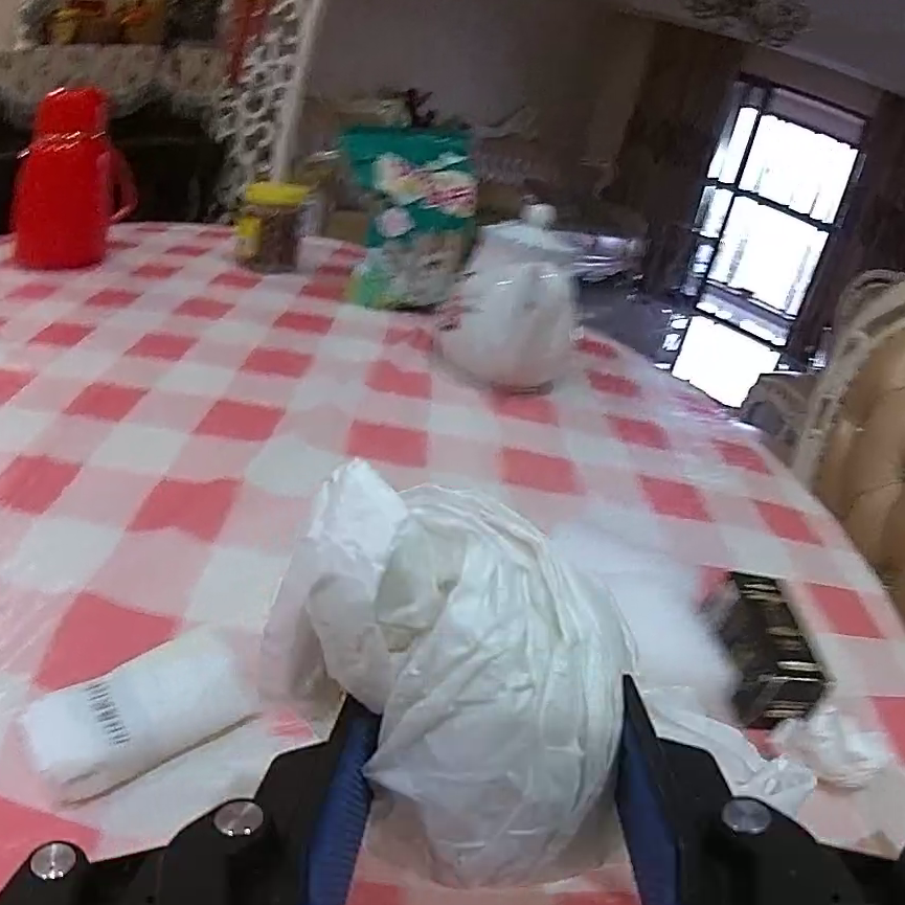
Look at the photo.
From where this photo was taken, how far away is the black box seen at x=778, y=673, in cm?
28.9

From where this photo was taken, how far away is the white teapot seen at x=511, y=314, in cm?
51.9

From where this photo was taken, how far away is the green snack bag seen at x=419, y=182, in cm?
63.4

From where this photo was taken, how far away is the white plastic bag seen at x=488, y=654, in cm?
9.0

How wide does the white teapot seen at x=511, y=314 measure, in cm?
10.9

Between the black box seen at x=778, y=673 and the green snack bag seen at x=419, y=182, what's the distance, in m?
0.616

